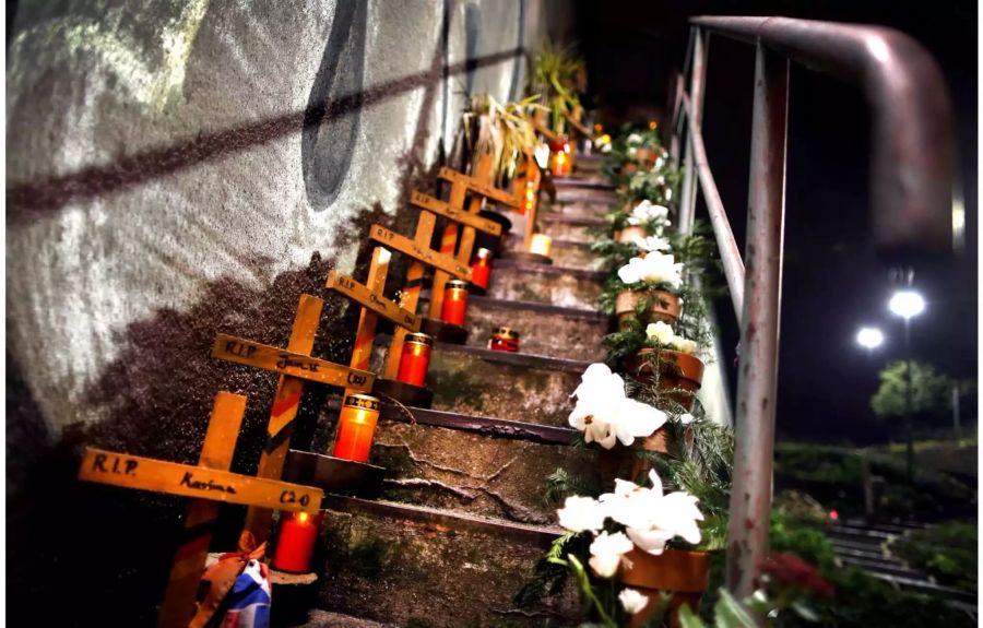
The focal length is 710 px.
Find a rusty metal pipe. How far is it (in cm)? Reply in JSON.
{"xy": [761, 328], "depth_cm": 110.5}
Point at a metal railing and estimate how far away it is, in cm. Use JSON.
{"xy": [758, 274], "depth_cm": 112.5}
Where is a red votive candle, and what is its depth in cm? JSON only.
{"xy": [356, 427], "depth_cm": 166.8}
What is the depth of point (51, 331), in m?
1.164
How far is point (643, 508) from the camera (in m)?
1.184
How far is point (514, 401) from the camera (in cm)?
203.0
